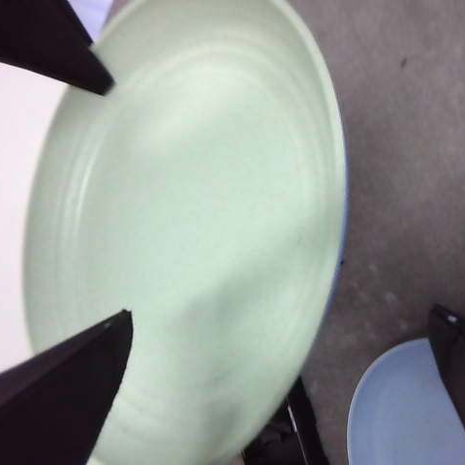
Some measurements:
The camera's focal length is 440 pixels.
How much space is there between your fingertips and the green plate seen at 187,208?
Approximately 0.09 m.
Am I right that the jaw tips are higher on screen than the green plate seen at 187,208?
No.
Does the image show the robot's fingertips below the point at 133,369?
No.
